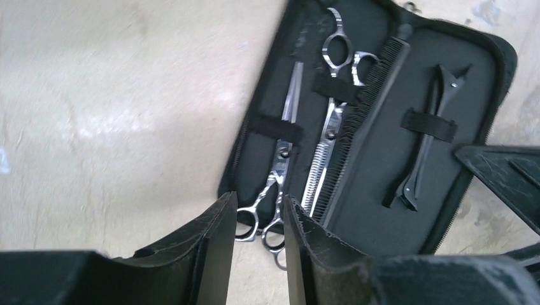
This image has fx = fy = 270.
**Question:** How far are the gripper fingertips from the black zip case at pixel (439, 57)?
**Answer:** around 19.2 cm

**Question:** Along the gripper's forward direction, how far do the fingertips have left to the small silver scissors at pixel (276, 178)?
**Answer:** around 5.0 cm

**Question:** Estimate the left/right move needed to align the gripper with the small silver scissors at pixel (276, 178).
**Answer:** right: 1.0 cm

